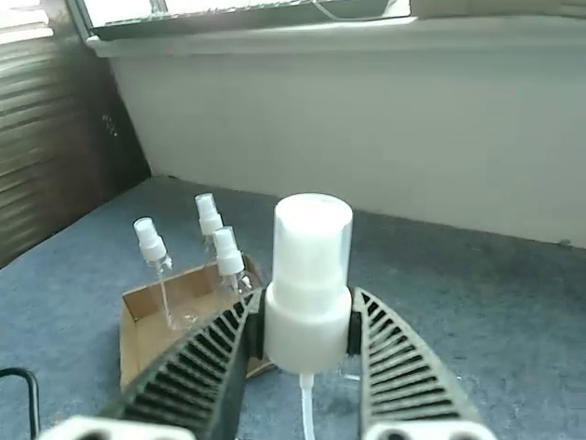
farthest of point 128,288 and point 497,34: Point 128,288
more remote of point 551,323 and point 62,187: Point 62,187
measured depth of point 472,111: 465 millimetres
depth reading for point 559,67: 400 millimetres
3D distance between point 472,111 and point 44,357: 554 millimetres
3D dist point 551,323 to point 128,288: 495 millimetres
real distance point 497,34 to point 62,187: 687 millimetres
